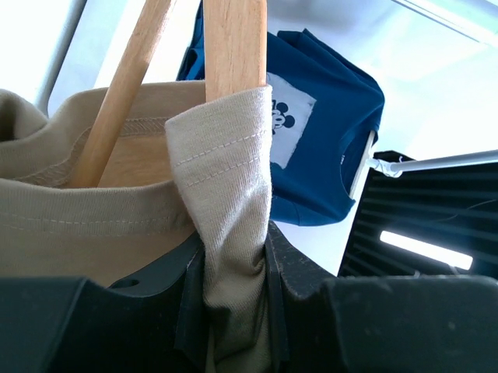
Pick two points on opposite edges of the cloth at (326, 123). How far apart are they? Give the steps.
Real size: about 40.0 cm
Endpoints: (324, 44), (329, 223)
Size in pixels = sqrt((329 - 324)^2 + (223 - 44)^2) = 179 px
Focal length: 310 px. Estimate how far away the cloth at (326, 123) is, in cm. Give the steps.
Distance from the camera = focal length * real size / size in pixels = 310 * 40.0 / 179 = 69.3 cm
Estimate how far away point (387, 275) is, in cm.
318.6
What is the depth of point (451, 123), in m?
1.075
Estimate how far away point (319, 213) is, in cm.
64.8
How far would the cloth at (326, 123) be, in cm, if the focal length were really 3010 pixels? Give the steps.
Distance from the camera = focal length * real size / size in pixels = 3010 * 40.0 / 179 = 672.6 cm
